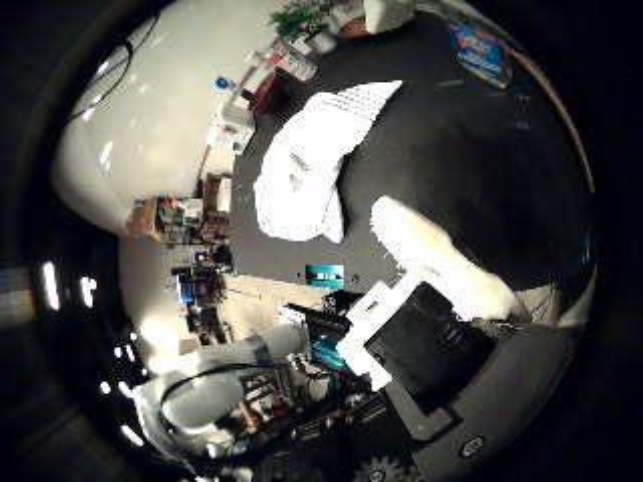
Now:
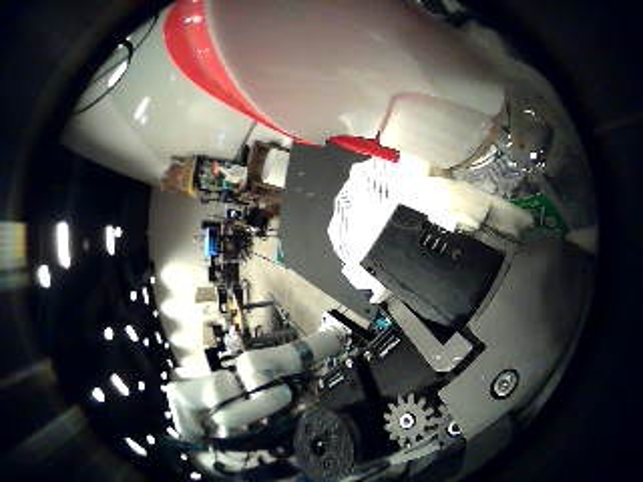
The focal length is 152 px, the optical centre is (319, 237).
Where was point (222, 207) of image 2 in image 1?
[188, 251]
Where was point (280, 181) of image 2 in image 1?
[229, 203]
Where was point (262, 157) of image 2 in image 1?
[215, 189]
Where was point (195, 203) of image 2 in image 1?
[162, 249]
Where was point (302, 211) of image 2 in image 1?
[243, 216]
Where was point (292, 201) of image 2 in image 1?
[236, 212]
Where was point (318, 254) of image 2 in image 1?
[256, 245]
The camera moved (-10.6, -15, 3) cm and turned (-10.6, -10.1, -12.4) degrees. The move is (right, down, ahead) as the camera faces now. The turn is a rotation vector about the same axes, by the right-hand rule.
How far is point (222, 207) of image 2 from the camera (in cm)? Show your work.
In image 1: (188, 251)
Lens distortion: too large to triangulate
Depth ≈ 497.3 cm
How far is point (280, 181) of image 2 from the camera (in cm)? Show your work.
In image 1: (229, 203)
Lens distortion: too large to triangulate
Depth ≈ 112.2 cm
